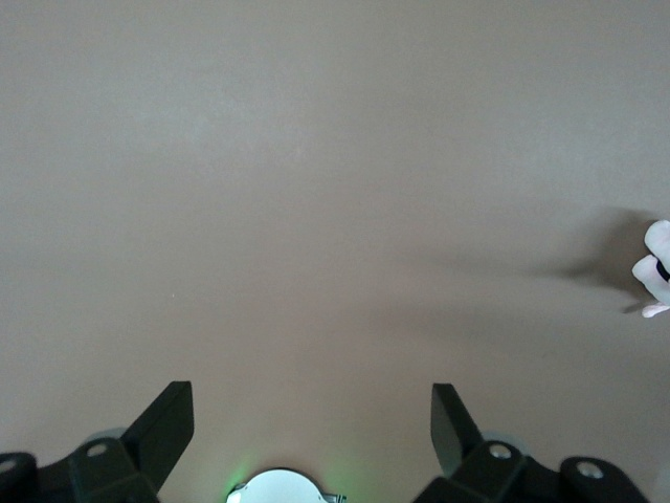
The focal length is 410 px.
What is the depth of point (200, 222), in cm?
59.0
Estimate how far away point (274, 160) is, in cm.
56.9
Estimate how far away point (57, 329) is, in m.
0.63
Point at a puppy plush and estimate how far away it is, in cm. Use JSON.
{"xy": [654, 269], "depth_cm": 55.3}
